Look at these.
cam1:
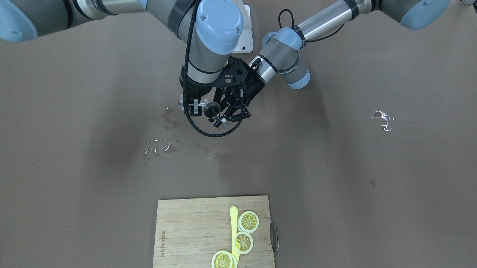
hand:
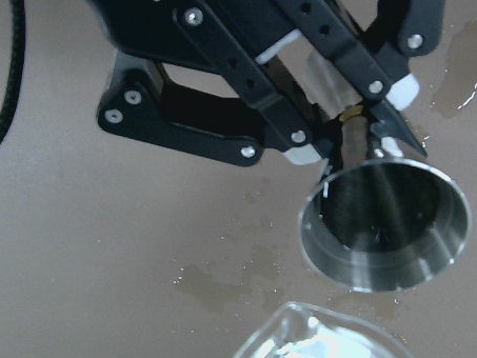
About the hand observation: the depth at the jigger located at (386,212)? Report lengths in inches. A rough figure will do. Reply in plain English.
The jigger located at (386,212) sits about 6in away.
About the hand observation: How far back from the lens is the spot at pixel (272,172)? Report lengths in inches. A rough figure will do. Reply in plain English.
Looks like 14in.
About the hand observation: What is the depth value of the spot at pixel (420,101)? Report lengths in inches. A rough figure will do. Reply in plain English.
12in or so.
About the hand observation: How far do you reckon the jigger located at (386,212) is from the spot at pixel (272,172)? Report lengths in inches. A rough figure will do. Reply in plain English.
I'd say 8in.
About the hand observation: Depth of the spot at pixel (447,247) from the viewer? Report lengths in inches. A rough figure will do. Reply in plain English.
The spot at pixel (447,247) sits about 6in away.
